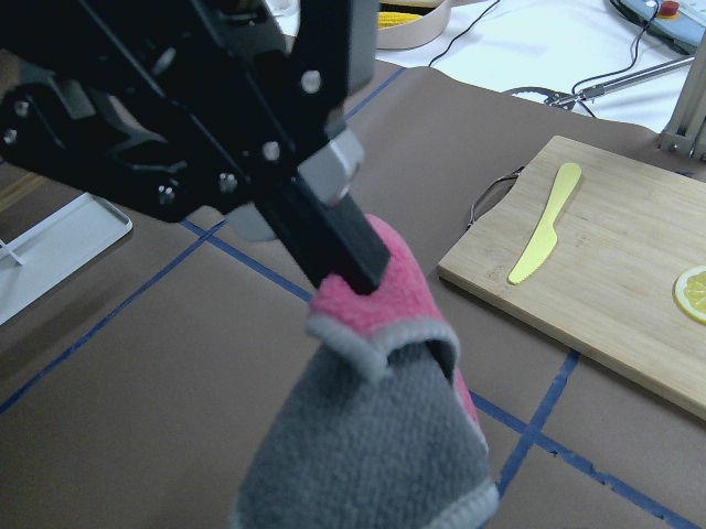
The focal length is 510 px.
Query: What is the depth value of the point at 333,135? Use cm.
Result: about 15.9 centimetres
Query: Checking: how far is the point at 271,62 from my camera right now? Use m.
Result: about 0.150 metres
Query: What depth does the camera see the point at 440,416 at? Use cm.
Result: about 17.0 centimetres
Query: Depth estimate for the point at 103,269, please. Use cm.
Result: about 58.2 centimetres
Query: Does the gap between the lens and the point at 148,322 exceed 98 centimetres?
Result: no
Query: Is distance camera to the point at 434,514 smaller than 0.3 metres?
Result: yes
